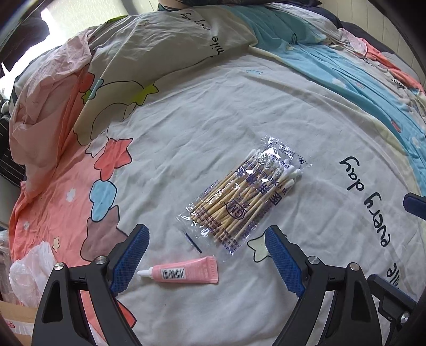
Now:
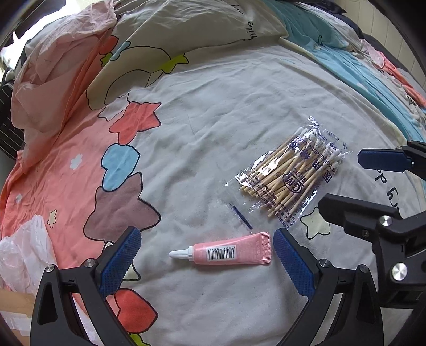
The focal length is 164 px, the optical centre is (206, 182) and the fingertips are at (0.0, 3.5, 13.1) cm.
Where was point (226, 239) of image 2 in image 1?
[179, 261]
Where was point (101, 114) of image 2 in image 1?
[87, 150]
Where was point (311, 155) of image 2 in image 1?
[259, 178]
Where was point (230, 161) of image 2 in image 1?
[184, 193]
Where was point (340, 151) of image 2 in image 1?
[296, 168]
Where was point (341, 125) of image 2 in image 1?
[306, 135]
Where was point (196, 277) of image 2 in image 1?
[159, 292]
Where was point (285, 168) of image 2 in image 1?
[229, 196]
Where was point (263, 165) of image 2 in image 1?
[210, 195]
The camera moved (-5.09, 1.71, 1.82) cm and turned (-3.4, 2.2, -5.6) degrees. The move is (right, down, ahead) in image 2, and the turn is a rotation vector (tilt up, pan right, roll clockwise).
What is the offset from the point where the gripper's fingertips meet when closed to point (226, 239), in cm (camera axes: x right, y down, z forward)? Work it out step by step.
In image 1: (179, 261)
Lens distortion: small
Corrected for the turn = (179, 261) rotated by (3.4, -2.2, 5.6) degrees = (166, 247)
Disparity in x = 166 - 226 = -60 px
Pixels from centre = 166 - 206 = -40 px
Depth = (focal length · move right - pixels from centre · move ahead) / disparity = (164 · (-5.09) - (-40) · 1.82) / (-60) = (-834.76 - (-72.8)) / (-60) = -761.96 / (-60) = 12.7 cm
Right of the camera ≈ 1.6 cm
Down from the camera ≈ 4.6 cm
Offset = (right, down, depth) - fingertips = (1.6, 4.6, 12.7) - (0.0, 3.5, 13.1) = (1.6, 1.1, -0.4) cm
Between the fingers? yes
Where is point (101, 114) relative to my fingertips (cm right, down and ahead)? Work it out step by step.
In image 1: (87, 150)
Lens distortion: too large to triangulate
Depth ≈ 22.1 cm
Right of the camera ≈ -18.1 cm
Down from the camera ≈ -11.7 cm
Offset = (right, down, depth) - fingertips = (-18.1, -11.7, 22.1) - (0.0, 3.5, 13.1) = (-18.1, -15.2, 9.0) cm
Between the fingers? no
